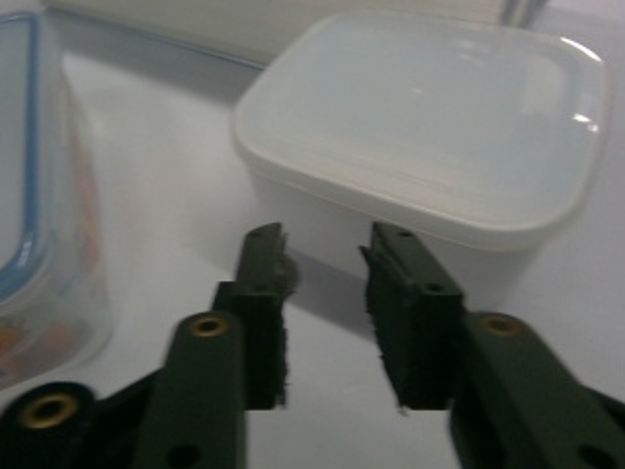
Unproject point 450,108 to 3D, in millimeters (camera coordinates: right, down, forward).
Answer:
(52, -48, 163)

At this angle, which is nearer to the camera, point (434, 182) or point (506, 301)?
point (434, 182)

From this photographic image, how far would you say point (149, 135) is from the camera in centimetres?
26.1

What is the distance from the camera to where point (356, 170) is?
14.7 cm

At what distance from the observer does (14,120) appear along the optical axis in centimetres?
16.7

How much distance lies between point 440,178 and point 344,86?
0.060 m

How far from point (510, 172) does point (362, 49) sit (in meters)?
0.089

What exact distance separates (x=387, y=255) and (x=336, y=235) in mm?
114

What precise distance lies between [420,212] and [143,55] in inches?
10.84

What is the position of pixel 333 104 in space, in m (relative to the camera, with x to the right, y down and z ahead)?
(0.008, -0.051, 0.169)

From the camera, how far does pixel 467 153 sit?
0.149 metres

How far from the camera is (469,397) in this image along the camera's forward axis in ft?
0.227

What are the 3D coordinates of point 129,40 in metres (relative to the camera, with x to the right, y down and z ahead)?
(-0.147, -0.156, 0.332)

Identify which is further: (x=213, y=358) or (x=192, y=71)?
(x=192, y=71)

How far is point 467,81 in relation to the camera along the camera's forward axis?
0.562 feet

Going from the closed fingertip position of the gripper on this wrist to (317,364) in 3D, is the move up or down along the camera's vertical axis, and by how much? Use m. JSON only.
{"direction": "down", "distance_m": 0.045}

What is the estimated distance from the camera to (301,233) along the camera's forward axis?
0.208 metres

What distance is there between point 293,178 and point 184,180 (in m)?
0.107

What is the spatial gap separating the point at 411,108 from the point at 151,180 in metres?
0.149

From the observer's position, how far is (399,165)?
148mm

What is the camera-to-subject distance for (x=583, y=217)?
20.3 cm

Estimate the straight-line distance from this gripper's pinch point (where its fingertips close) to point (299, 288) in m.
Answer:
0.080

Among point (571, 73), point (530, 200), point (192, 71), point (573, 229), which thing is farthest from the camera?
point (192, 71)

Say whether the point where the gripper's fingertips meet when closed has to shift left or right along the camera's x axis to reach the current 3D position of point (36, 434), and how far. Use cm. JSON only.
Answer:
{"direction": "left", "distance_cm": 3.7}

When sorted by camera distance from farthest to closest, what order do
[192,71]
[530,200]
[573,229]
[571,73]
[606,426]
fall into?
1. [192,71]
2. [573,229]
3. [571,73]
4. [530,200]
5. [606,426]

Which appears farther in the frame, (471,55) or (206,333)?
(471,55)

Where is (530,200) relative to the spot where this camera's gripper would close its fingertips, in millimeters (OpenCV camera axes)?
(64, -17, 21)
